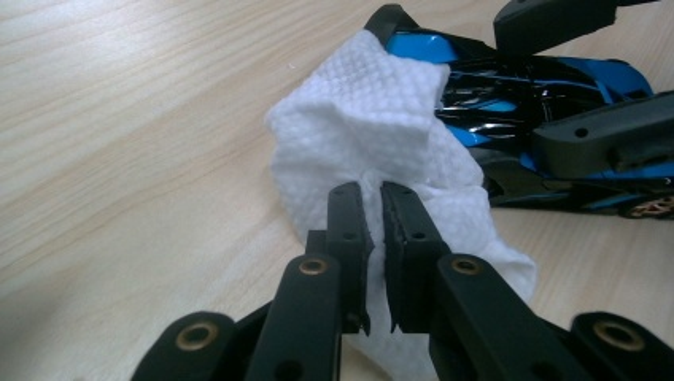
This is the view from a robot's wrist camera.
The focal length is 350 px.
Which one's further back, point x=541, y=27 or point x=54, y=357? Answer in a sentence.
Answer:
The farther one is point x=541, y=27.
Depth ordering question: point x=498, y=37 in front of point x=441, y=334 relative to the camera?
Answer:
no
Of point x=588, y=216 and point x=450, y=116, which lies nearer to the camera? Answer in a sentence.
Answer:
Point x=450, y=116 is nearer the lens.
What's the camera depth reading for point x=455, y=80? Tell me briefly.
Answer:
4.8 inches.
